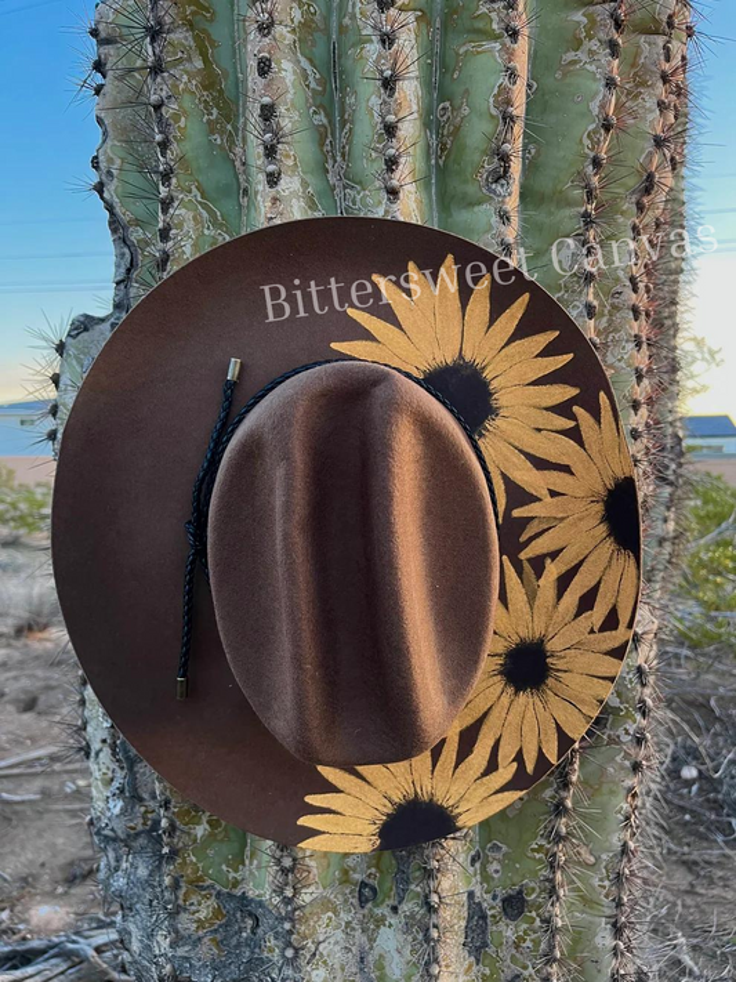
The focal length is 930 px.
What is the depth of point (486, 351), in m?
0.597
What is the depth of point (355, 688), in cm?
51.3
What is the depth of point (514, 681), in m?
0.619
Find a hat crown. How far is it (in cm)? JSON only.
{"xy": [352, 564], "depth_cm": 50.6}
